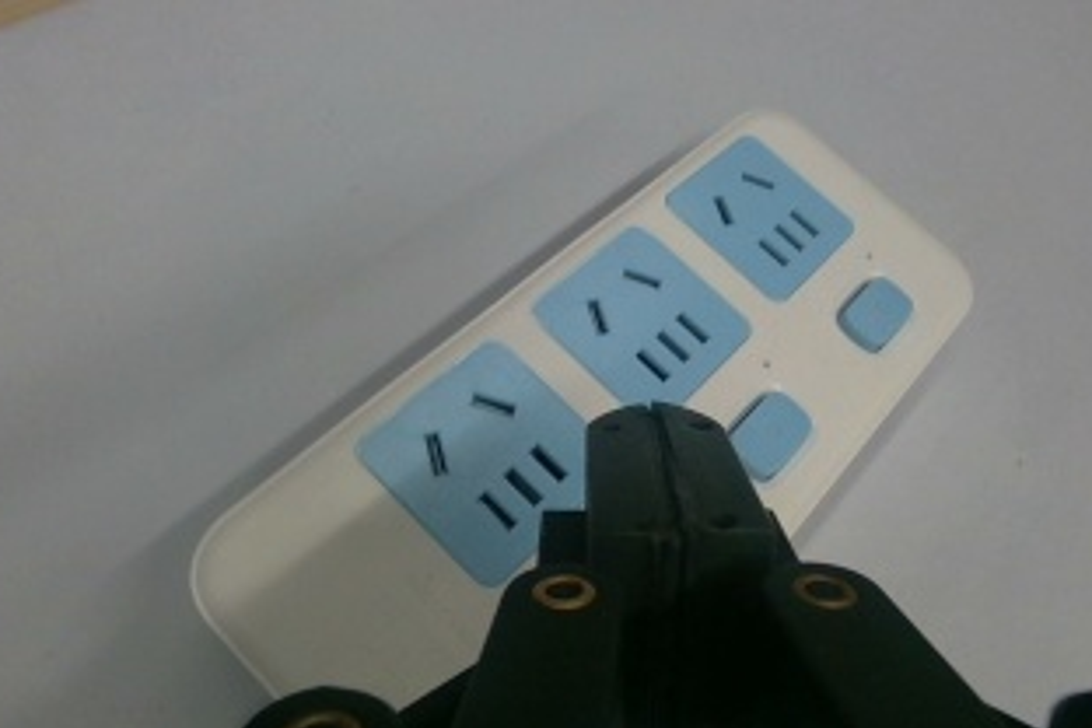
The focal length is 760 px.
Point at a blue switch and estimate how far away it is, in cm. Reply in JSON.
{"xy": [771, 435], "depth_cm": 14.6}
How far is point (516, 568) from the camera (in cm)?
12.6
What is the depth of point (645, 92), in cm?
21.6
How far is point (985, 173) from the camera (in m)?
0.23
